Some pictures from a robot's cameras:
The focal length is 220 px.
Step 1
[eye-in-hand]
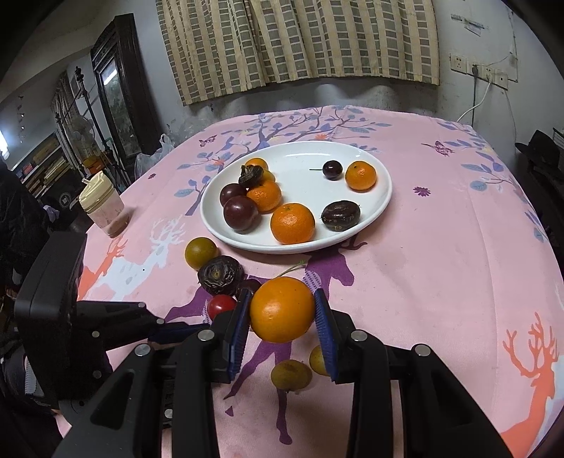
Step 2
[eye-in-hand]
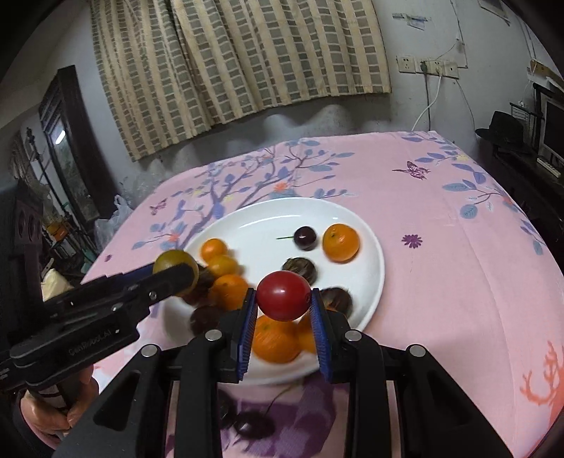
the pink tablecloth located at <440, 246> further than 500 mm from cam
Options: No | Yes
No
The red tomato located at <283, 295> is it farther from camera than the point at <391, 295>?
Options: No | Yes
No
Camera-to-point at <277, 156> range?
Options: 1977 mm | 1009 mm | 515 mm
515 mm
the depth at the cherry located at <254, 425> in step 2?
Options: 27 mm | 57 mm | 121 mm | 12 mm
121 mm
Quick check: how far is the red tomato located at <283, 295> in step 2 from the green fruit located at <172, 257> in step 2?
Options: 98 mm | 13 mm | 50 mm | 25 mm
98 mm
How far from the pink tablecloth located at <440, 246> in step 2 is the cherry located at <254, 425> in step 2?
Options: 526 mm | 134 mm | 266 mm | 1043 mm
266 mm
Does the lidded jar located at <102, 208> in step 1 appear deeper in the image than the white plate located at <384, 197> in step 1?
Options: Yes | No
Yes
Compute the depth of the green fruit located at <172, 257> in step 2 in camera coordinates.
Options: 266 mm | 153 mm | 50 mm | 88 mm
153 mm
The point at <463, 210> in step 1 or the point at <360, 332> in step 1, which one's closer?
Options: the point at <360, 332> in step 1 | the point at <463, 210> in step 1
the point at <360, 332> in step 1
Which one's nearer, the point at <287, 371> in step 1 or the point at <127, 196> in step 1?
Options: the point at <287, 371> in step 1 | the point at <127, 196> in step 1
the point at <287, 371> in step 1
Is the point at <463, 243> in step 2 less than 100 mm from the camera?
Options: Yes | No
No
